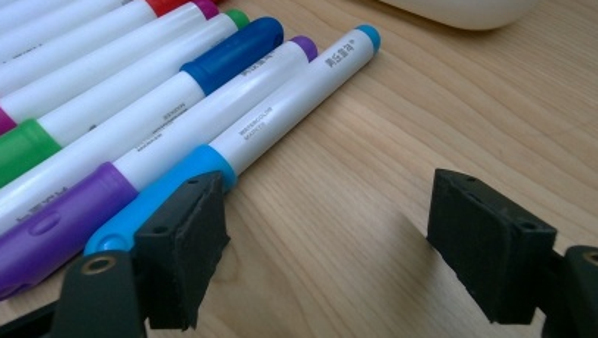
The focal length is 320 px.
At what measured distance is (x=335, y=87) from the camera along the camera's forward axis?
13.0 cm

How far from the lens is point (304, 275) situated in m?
0.100

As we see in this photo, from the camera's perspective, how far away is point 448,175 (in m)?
0.085

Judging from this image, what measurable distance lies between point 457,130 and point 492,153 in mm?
16

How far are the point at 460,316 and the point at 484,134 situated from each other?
0.236 feet

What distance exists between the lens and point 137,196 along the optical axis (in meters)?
0.090

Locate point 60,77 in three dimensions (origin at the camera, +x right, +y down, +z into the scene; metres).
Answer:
(-0.086, -0.033, 0.115)

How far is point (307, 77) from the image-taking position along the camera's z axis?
0.122 metres

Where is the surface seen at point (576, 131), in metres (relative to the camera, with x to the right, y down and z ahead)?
(0.115, -0.016, 0.131)

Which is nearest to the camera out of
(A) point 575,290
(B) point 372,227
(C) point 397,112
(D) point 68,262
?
(A) point 575,290

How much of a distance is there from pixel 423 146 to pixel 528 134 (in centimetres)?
4.6

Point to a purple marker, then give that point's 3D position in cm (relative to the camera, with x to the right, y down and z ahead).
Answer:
(172,152), at (-4.2, -0.6, 10.6)

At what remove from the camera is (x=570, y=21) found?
0.543 ft

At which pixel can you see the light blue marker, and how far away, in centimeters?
(284,108), 11.5 centimeters

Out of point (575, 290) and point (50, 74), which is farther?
point (50, 74)

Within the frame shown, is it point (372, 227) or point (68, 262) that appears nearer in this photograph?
point (68, 262)

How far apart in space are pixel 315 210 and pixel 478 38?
12.3cm

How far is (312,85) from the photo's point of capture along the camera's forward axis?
121 millimetres

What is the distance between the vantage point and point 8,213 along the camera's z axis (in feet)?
0.300
